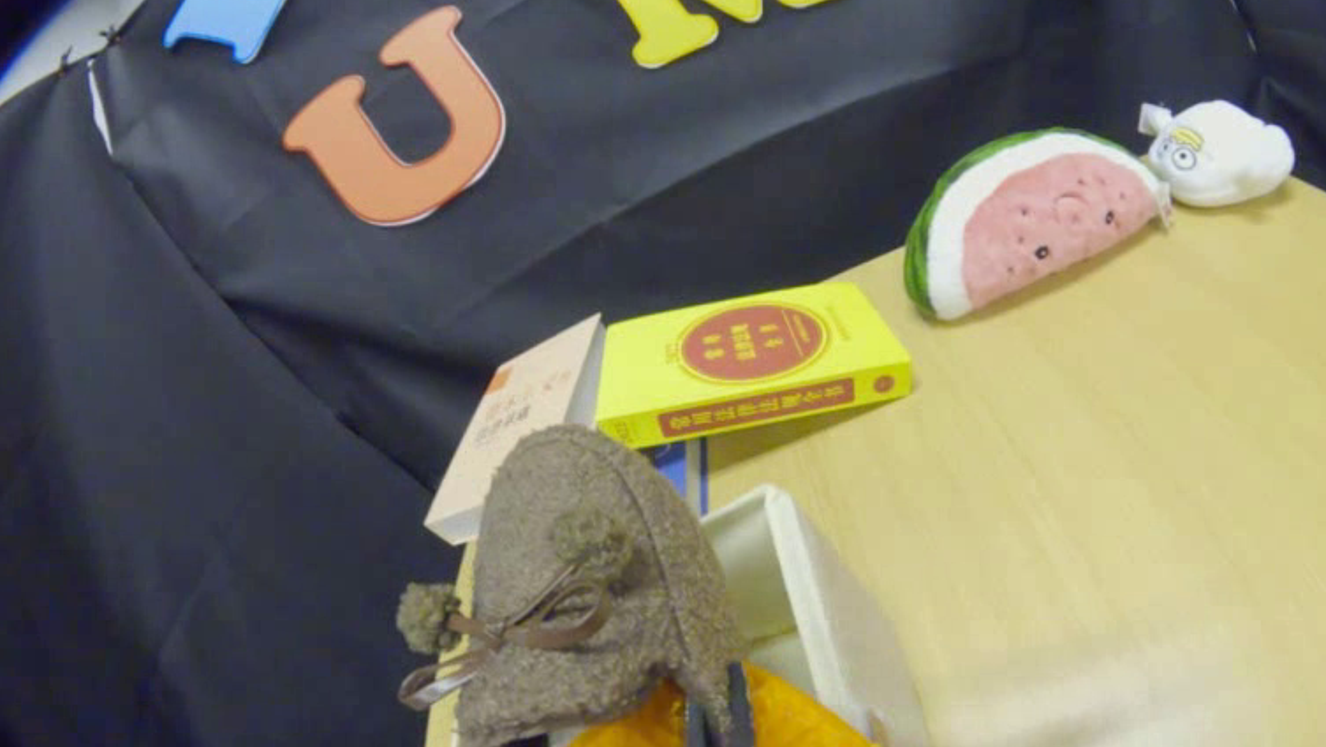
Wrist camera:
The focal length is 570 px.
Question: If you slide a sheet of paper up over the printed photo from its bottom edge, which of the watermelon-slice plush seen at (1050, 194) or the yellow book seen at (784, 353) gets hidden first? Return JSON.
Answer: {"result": "the yellow book"}

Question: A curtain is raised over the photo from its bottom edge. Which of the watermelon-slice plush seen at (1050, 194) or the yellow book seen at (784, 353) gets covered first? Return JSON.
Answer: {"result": "the yellow book"}

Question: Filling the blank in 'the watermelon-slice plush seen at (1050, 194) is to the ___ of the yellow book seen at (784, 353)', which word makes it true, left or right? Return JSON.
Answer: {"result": "right"}

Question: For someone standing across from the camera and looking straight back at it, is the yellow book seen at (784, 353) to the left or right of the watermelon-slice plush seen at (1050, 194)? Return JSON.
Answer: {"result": "right"}

